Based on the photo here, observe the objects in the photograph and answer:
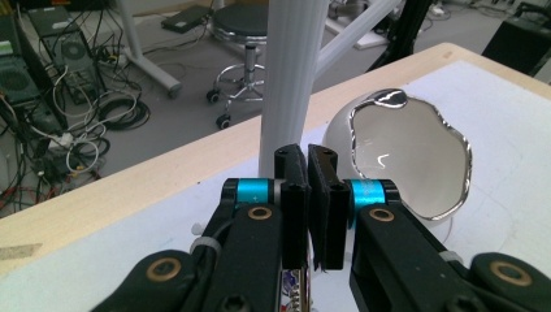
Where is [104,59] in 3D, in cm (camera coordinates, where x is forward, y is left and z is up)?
(162.6, 99.3, 56.3)

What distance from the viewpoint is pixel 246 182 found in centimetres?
8.6

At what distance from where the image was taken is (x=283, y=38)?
10.0 cm

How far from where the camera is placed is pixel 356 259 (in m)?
0.07

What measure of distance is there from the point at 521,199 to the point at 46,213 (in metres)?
0.54

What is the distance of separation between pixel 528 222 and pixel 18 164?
157.2 cm

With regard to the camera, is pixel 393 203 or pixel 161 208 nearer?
pixel 393 203

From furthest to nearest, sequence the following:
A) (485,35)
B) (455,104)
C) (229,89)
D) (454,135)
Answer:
(485,35) → (229,89) → (455,104) → (454,135)

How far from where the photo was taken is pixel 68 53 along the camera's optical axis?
1.24 m

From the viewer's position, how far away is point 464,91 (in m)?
0.50

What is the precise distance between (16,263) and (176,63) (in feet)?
5.65

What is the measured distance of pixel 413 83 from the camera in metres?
0.50

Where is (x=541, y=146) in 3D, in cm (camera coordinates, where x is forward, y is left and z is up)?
(41.1, -39.0, 1.5)

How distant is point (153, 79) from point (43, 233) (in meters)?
1.51

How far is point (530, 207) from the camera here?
32.9 cm

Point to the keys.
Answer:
[295,287]

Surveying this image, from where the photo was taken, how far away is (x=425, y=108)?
278 millimetres

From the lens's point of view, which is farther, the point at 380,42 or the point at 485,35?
the point at 485,35

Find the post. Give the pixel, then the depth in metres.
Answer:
(290, 72), 0.108 metres
